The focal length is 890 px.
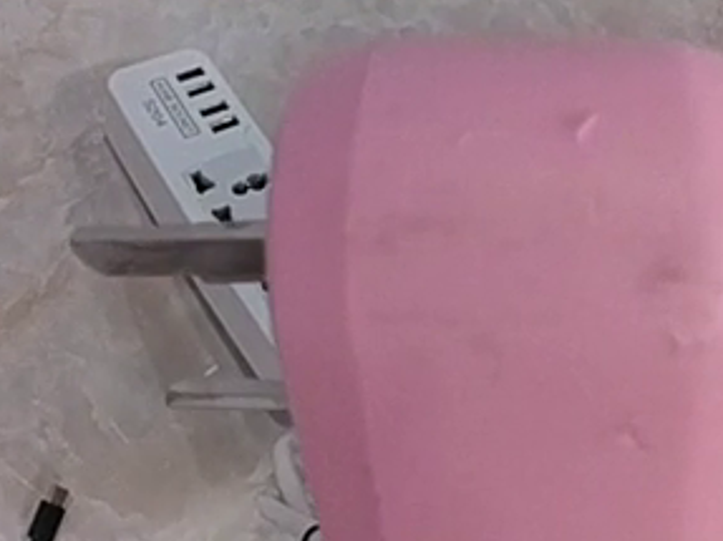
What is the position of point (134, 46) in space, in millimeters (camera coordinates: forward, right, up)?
(409, -111, 104)

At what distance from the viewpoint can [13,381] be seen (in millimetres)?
330

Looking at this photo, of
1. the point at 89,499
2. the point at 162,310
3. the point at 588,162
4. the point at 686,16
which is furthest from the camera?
the point at 686,16

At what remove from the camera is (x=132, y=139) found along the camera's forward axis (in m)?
0.356

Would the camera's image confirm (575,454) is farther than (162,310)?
No

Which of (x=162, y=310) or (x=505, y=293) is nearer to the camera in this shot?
(x=505, y=293)

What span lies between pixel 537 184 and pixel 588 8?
0.530 metres

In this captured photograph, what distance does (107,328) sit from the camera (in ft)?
1.156

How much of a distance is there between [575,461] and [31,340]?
1.055 ft

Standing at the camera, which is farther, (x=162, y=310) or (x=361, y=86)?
(x=162, y=310)

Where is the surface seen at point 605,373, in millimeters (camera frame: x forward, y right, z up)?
(49, 14, -6)

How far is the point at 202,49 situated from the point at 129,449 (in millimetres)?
195

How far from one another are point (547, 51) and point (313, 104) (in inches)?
0.58

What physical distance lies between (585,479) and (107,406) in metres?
0.312

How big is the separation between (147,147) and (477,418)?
318mm

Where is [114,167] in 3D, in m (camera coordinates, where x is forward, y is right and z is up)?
(0.381, -0.109, 0.044)

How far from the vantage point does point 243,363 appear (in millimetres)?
362

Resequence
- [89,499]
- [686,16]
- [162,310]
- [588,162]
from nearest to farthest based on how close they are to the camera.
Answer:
[588,162]
[89,499]
[162,310]
[686,16]

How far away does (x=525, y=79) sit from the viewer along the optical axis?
5.1 cm

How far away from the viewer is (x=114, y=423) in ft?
1.110

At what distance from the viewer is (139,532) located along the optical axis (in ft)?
1.064

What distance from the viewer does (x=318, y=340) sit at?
0.050 metres

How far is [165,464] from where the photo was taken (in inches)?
13.32
